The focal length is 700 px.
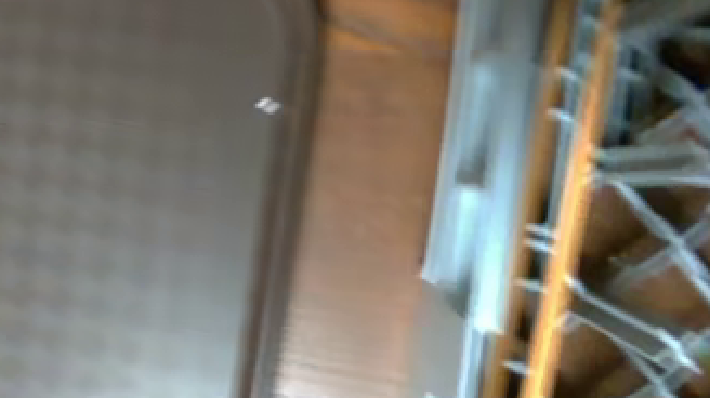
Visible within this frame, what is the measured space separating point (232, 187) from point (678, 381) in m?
0.195

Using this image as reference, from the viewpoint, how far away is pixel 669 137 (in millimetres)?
282

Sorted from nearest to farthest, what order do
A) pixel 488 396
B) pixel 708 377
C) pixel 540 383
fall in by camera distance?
pixel 488 396, pixel 540 383, pixel 708 377

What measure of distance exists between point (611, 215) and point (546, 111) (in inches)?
2.02

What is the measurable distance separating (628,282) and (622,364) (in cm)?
3.5

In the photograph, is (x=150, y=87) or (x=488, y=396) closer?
(x=488, y=396)

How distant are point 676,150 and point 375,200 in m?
0.116

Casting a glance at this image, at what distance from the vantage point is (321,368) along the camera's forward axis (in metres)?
0.299

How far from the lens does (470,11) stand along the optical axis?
0.280 metres

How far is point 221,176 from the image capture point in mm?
296

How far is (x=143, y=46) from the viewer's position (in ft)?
0.966

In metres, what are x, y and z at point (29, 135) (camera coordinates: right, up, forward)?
(-0.143, 0.028, 0.295)

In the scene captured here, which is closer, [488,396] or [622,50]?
[488,396]

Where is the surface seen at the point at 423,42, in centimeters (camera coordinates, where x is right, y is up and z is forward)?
(2.7, 6.4, 29.5)

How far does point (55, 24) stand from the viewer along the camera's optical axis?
0.294 metres

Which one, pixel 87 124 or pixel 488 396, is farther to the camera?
pixel 87 124

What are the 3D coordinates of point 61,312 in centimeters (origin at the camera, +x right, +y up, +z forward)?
(-13.0, -5.0, 29.7)

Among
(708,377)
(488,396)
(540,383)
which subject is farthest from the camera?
(708,377)

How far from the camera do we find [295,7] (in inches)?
11.54

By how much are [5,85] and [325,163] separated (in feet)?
0.475

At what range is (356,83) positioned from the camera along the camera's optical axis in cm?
29.5

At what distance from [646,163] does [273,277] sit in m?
0.153

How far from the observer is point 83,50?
0.295 m
